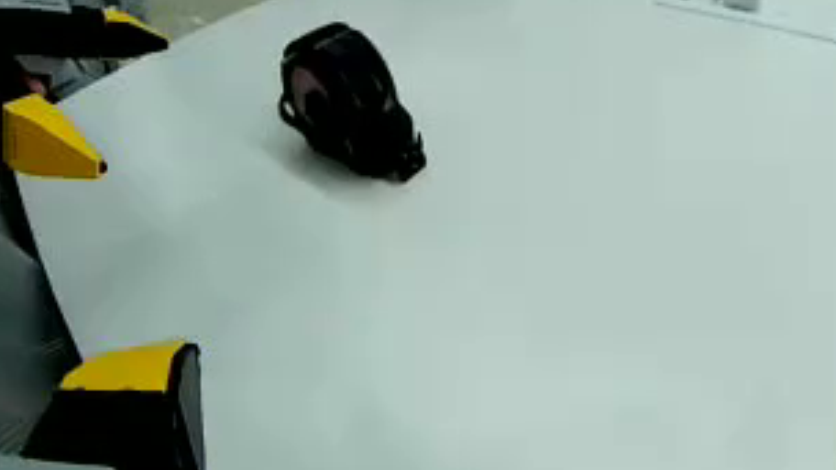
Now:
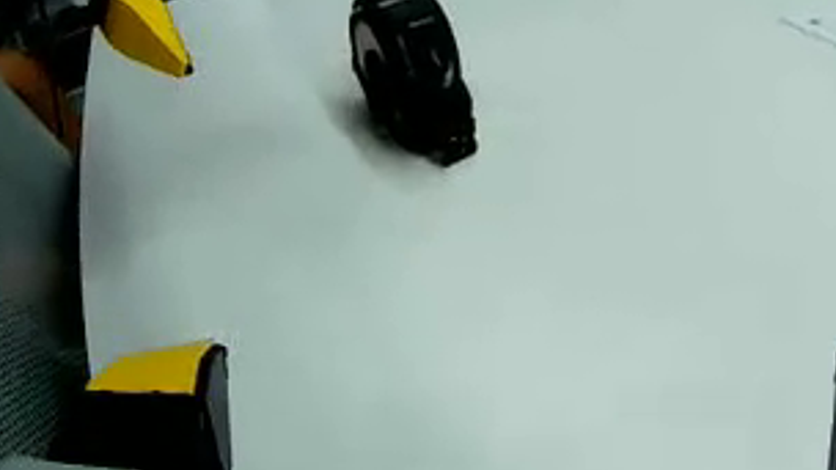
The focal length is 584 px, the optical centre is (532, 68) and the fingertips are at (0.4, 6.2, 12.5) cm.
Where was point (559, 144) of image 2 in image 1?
[496, 143]
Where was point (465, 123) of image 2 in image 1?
[411, 140]
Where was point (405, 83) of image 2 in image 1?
[352, 114]
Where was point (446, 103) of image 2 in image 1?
[390, 125]
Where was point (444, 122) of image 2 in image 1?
[393, 143]
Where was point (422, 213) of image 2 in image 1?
[386, 231]
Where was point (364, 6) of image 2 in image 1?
[298, 52]
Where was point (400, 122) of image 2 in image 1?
[351, 151]
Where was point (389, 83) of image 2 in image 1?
[334, 118]
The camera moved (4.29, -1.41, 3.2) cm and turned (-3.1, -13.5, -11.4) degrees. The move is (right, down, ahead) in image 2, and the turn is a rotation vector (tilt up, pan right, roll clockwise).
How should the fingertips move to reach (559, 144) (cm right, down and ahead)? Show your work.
Match in image 1: (496, 143)
Lens distortion: small
Corrected for the turn = (496, 143) rotated by (3.1, 13.5, 11.4) degrees = (622, 117)
Shift in x = 622 - 559 = 63 px
Pixels from centre = 622 - 532 = 90 px
Depth = (focal length * move right - pixels from centre * move ahead) / shift = (584 * 4.29 - 90 * 3.2) / 63 = (2505.36 - 288) / 63 = 2217.36 / 63 = 35.2 cm
Right of the camera = (x - centre x) * depth / focal length = (559 - 532) * 35.2 / 584 = 1.6 cm
Down from the camera = (y - centre y) * depth / focal length = (144 - 68) * 35.2 / 584 = 4.6 cm
Offset = (right, down, depth) - fingertips = (1.6, 4.6, 35.2) - (0.4, 6.2, 12.5) = (1.2, -1.6, 22.7) cm
Between the fingers? no
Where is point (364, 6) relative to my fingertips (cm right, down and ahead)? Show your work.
Match in image 1: (298, 52)
Lens distortion: too large to triangulate
Depth: about 33.4 cm
Right of the camera: about -9.9 cm
Down from the camera: about -3.7 cm
Offset = (right, down, depth) - fingertips = (-9.9, -3.7, 33.4) - (0.4, 6.2, 12.5) = (-10.3, -9.9, 20.9) cm
Between the fingers? no
